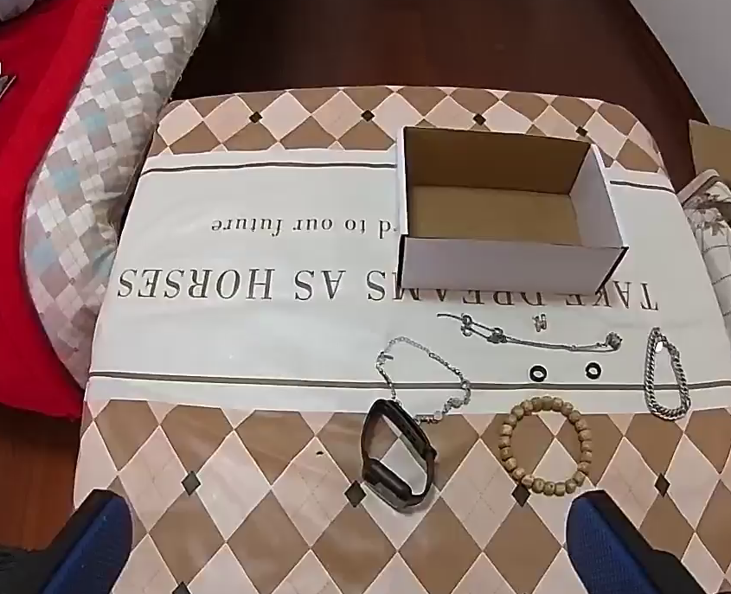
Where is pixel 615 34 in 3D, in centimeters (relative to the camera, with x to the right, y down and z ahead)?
(83.9, -89.6, 148.9)

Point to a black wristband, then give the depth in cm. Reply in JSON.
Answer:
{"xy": [396, 455], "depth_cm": 37.2}

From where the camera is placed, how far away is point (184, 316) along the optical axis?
0.43 metres

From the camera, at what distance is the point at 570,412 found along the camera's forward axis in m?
0.38

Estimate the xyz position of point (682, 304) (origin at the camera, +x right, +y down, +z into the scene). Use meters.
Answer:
(0.299, 0.002, 0.439)

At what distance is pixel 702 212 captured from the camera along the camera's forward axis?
822mm

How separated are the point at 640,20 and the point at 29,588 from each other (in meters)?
1.93

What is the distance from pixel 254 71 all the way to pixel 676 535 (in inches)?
53.88

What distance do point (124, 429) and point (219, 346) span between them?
0.10 m

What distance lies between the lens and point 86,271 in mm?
487

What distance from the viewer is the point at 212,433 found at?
377 millimetres

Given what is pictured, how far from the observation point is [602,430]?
0.38 meters

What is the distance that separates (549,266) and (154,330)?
328 millimetres

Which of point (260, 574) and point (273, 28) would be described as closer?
point (260, 574)

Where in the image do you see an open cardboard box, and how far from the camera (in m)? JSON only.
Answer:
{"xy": [506, 209], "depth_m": 0.485}

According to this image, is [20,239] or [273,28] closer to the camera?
[20,239]

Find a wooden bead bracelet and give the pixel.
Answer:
[546, 450]

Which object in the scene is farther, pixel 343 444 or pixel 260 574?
pixel 343 444

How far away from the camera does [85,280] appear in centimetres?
48.6

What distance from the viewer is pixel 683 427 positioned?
0.38m
